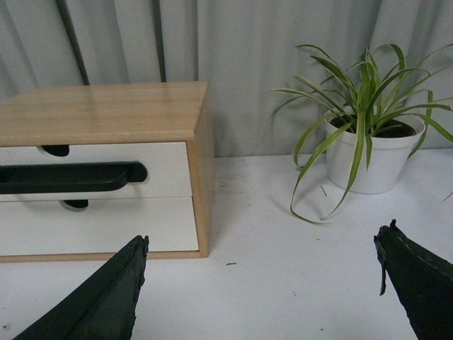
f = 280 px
<question>To center the gripper on the handle, go left or right?
1. left
2. right</question>
<answer>1</answer>
<question>gripper has to go right for the drawer at (35, 228)?
1. No
2. Yes</question>
<answer>1</answer>
<question>Robot self-check: advance 300 millimetres in gripper direction; still short of the handle?
1. No
2. Yes</question>
<answer>1</answer>
<question>how far ahead of the gripper tips is the drawer at (35, 228) along its axis
1. 81 millimetres
2. 234 millimetres
3. 164 millimetres
4. 115 millimetres</question>
<answer>2</answer>
